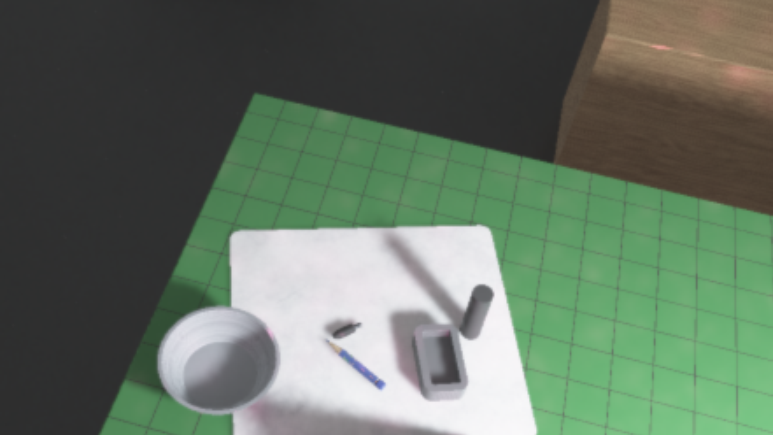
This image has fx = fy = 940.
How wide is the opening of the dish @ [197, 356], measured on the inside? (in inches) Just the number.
4.7
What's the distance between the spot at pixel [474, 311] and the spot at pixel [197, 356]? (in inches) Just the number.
12.0
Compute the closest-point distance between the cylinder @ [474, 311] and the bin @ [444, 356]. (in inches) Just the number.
0.4
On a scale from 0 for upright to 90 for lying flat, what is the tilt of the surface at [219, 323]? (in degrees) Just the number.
31
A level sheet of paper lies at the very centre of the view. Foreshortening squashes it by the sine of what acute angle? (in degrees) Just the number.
51
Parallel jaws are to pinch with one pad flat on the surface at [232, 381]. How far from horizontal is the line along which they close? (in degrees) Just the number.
90
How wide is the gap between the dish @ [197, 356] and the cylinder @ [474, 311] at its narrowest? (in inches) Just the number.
8.2
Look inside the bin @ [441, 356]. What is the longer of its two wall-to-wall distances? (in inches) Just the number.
2.6
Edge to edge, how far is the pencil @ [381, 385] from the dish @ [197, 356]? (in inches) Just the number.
2.6
